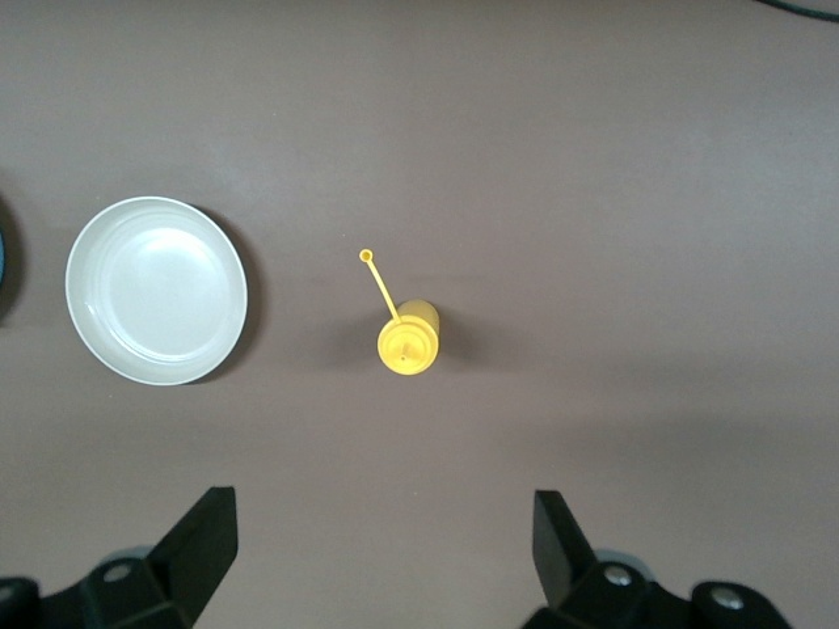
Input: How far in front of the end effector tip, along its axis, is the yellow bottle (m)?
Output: 0.224 meters.
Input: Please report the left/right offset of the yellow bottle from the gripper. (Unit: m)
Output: Right by 0.003 meters.
